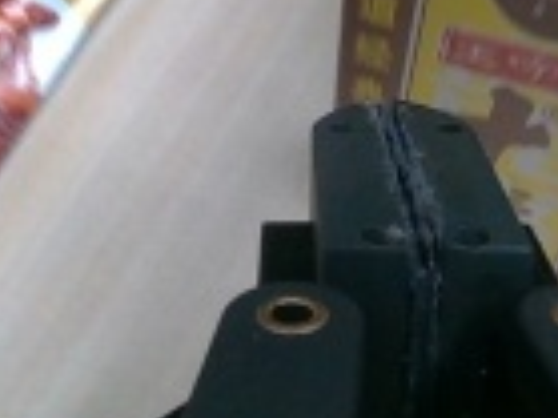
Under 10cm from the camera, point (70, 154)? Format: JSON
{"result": false}

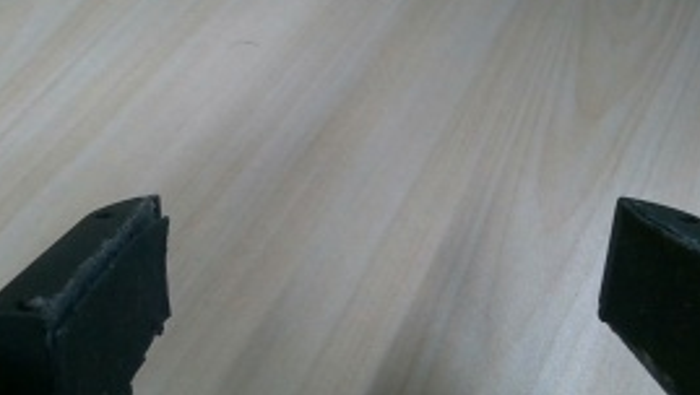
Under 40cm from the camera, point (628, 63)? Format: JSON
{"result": true}

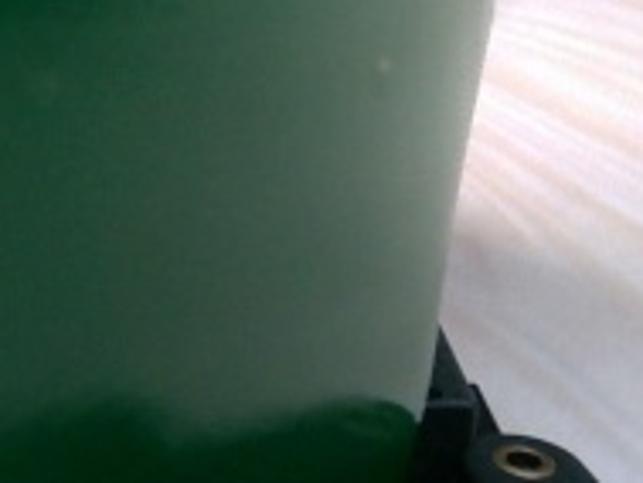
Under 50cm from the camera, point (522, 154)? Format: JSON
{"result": true}

